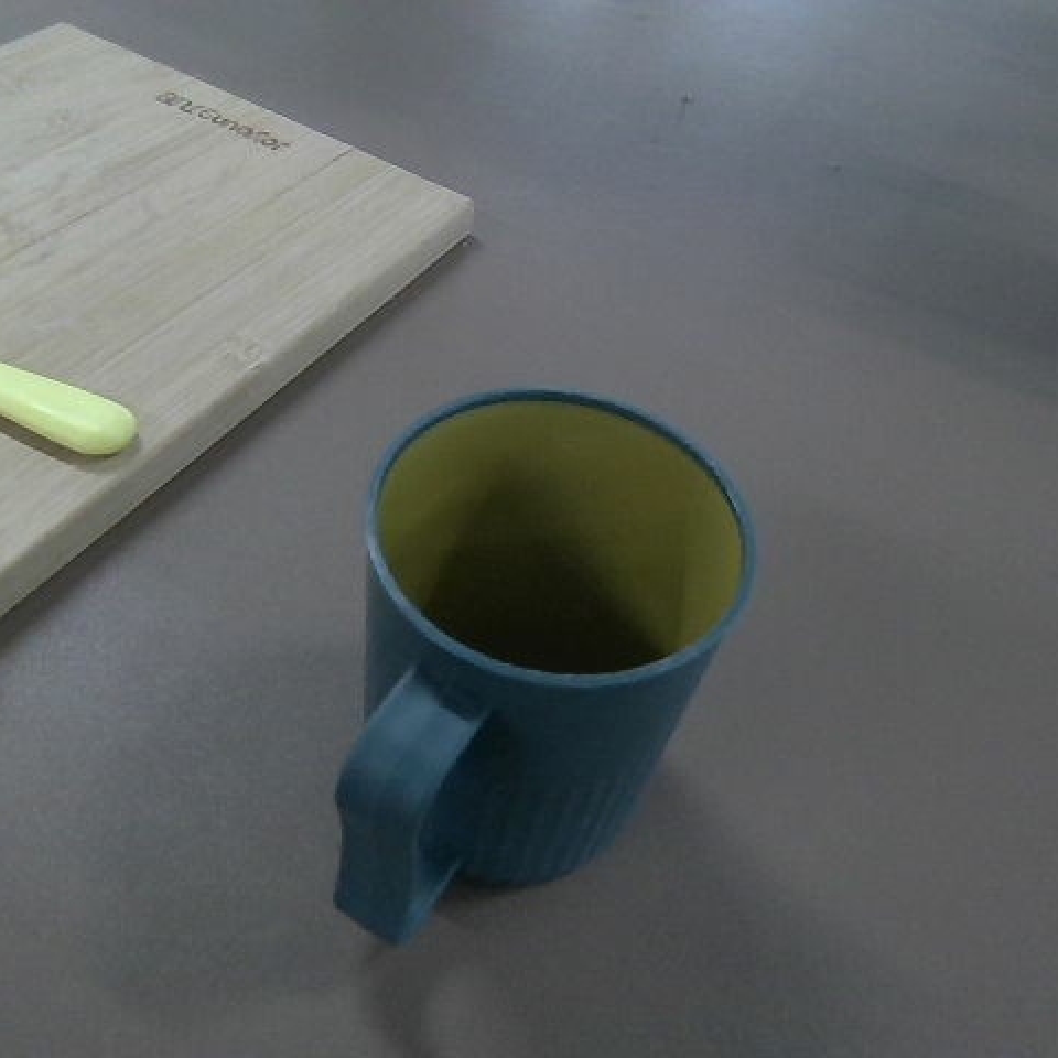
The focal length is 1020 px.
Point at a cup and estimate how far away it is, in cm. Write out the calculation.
Location: (560, 549)
Endpoints: (522, 883), (576, 392)
Span in pixels = sqrt((576 - 522)**2 + (883 - 392)**2) = 494 px
True span ~ 11.9 cm
Depth = focal length * true span / span in pixels = 1020 * 11.9 / 494 = 24.6 cm
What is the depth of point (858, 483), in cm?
37.8
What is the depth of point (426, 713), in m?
0.190
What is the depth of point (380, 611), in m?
0.204
